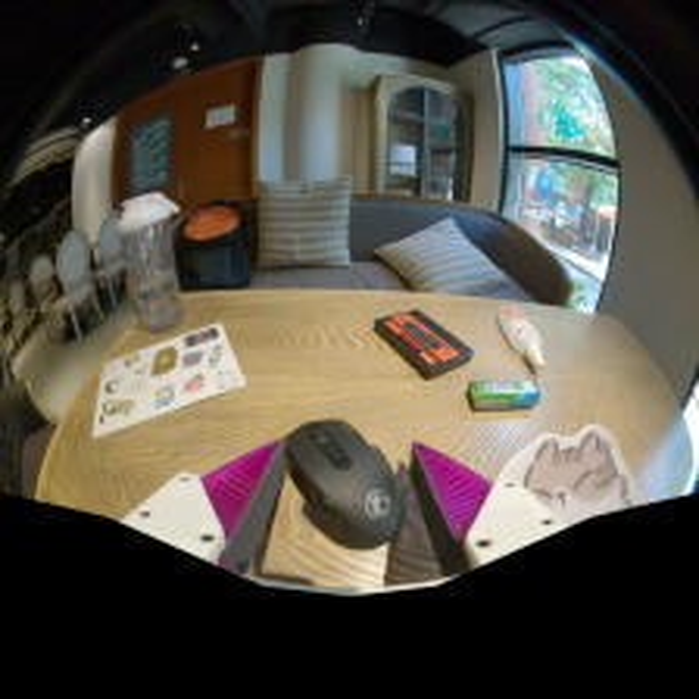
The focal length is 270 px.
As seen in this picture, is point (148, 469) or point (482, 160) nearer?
point (148, 469)

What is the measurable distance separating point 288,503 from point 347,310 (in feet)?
1.01

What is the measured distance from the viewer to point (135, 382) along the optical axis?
10.80 inches

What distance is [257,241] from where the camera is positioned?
1.18 meters

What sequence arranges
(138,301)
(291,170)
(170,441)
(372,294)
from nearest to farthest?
(170,441), (138,301), (372,294), (291,170)

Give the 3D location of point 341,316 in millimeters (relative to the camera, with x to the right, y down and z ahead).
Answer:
(-13, -48, 414)

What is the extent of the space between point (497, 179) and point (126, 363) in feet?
7.23

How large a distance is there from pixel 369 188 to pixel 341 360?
2.23 metres

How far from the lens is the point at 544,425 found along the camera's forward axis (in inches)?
9.35

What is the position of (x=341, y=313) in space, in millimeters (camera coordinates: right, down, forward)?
(-13, -54, 423)

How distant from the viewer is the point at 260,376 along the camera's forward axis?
0.30 m

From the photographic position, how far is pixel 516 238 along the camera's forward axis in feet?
3.59

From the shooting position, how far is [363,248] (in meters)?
1.23

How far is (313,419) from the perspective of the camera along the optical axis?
254 mm

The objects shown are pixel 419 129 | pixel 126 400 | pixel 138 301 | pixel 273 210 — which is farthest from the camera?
pixel 419 129

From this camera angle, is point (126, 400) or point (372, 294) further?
point (372, 294)

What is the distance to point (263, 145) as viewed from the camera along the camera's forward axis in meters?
1.82

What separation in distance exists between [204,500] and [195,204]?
2.93 meters

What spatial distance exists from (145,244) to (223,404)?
0.26 meters

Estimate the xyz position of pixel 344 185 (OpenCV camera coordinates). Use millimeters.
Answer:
(-23, -727, 1068)

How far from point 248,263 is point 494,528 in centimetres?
121.3

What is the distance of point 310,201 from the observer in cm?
106.9

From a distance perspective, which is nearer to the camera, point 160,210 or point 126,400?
point 126,400
